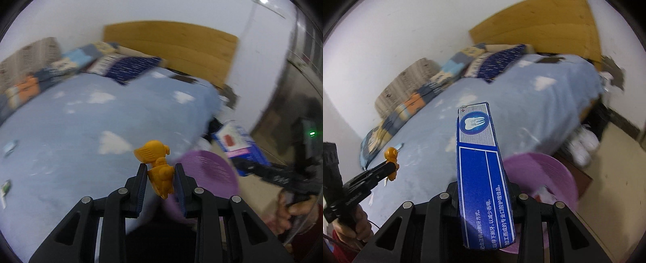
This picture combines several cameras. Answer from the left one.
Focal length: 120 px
How far back from the lens is the orange toy seen at 159,164? In centimetres, please. roughly 11.7 centimetres
Judging by depth only, is the spot at 265,117 nearer to the viewer than the spot at 73,181? Answer yes or no. no
Give the 3D distance separating the orange toy seen at 159,164 and the spot at 252,71. In centimetres, please. roughly 87.3 centimetres
Which one is less deep in the scene, the spot at 180,101 or the spot at 130,147? the spot at 130,147
Between the spot at 70,158 and the spot at 252,71, which is at greater depth? the spot at 252,71
how far is it the spot at 70,158 to the spot at 206,79
In centimetres, please. roughly 85.0 centimetres
Is the spot at 206,79 more distant from the camera than 100 centimetres? Answer yes or no. no
